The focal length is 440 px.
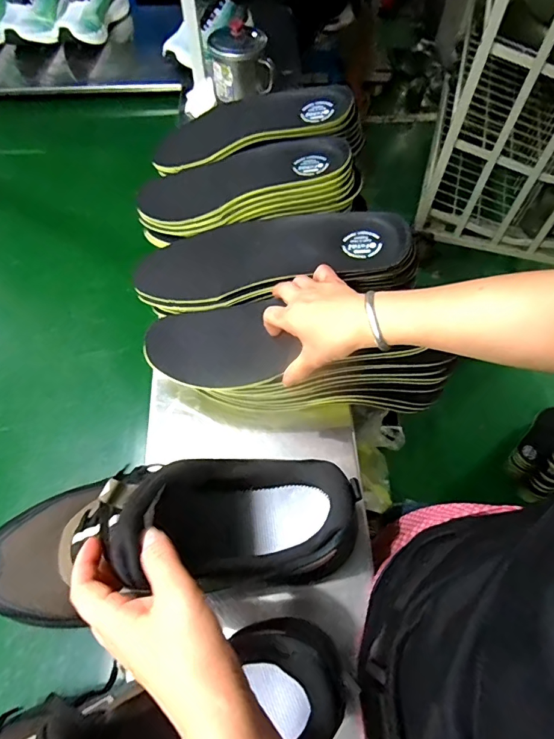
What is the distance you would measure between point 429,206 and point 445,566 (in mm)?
1393

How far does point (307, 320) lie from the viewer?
39.3cm

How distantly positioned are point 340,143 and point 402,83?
2.288 meters

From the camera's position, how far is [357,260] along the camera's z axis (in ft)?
1.574

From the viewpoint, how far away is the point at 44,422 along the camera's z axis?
538 millimetres

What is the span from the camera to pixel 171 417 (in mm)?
539

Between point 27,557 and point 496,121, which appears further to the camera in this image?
point 496,121

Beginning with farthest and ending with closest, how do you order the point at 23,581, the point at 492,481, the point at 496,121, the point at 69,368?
the point at 496,121, the point at 492,481, the point at 69,368, the point at 23,581

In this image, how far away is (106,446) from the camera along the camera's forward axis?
20.37 inches

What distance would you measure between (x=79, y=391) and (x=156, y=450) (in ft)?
0.438

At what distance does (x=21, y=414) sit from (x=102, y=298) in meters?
0.188

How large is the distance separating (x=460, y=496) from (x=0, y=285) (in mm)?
1155

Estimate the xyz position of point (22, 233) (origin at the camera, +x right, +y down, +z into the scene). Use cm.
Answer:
(-39.6, -21.2, 68.0)

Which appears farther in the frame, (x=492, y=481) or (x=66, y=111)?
(x=492, y=481)

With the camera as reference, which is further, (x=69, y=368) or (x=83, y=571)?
(x=69, y=368)

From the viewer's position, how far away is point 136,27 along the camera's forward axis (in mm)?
1027

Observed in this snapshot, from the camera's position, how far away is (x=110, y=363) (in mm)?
578

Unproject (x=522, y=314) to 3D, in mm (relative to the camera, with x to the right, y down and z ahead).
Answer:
(174, -39, 309)

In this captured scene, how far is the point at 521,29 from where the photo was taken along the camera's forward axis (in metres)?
1.042

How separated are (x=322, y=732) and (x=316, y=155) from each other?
55.3 cm

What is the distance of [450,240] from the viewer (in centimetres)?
151.5

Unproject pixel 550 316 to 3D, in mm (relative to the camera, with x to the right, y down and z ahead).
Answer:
(187, -36, 299)

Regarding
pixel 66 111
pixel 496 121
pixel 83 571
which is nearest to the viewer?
pixel 83 571
